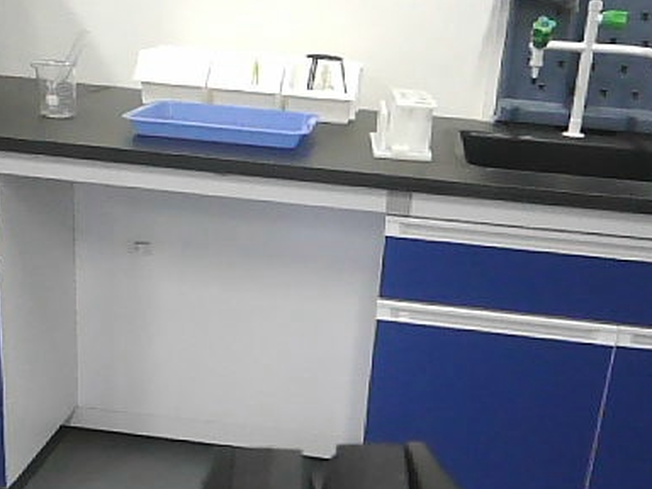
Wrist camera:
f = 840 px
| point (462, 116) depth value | 2.01 m |
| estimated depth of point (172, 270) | 1.81 m |
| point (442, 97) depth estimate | 2.01 m |
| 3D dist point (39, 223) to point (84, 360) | 0.40 m |
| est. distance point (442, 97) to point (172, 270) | 0.75 m |
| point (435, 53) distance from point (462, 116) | 0.16 m |
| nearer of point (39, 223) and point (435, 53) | Point (39, 223) |
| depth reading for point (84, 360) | 1.90 m |
